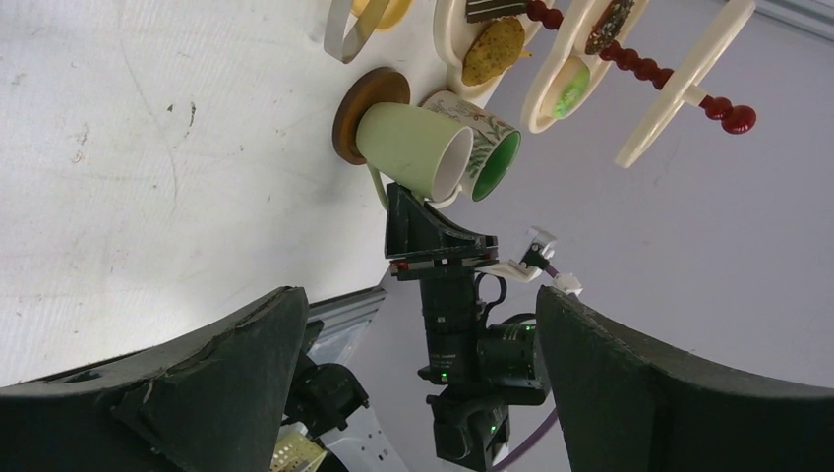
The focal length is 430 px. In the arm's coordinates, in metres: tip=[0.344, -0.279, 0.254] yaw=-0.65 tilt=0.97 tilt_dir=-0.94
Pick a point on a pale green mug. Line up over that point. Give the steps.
Pale green mug: at (412, 143)
Spot straight below the gripper: (52, 38)
Gap right in the picture ~ 0.167 m
Gap up in the picture ~ -0.180 m
Picture right, in the arm's axes = (cos(yaw), sin(yaw)) = (cos(-0.65), sin(-0.65)) = (0.796, -0.605)
Picture up, in the arm's axes = (-sin(yaw), cos(yaw)) = (0.605, 0.796)
Move = gap right * picture right + gap up * picture up = 0.167 * (0.796, -0.605) + (-0.180) * (0.605, 0.796) = (0.024, -0.244) m
Target = tip + move = (0.344, -0.279) + (0.024, -0.244) = (0.368, -0.523) m
Distance to move = sqrt(0.024**2 + (-0.244)**2) = 0.245 m
Lined up already (within 0.02 m)? 0.245 >= 0.02, so no
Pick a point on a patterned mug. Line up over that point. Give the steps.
Patterned mug: at (496, 142)
Spot straight below the gripper: (52, 38)
Gap right in the picture ~ 0.269 m
Gap up in the picture ~ -0.250 m
Picture right, in the arm's axes = (cos(yaw), sin(yaw)) = (cos(-0.65), sin(-0.65)) = (0.796, -0.605)
Picture up, in the arm's axes = (-sin(yaw), cos(yaw)) = (0.605, 0.796)
Move = gap right * picture right + gap up * picture up = 0.269 * (0.796, -0.605) + (-0.250) * (0.605, 0.796) = (0.063, -0.362) m
Target = tip + move = (0.344, -0.279) + (0.063, -0.362) = (0.407, -0.641) m
Distance to move = sqrt(0.063**2 + (-0.362)**2) = 0.367 m
Lined up already (within 0.02 m)? 0.367 >= 0.02, so no
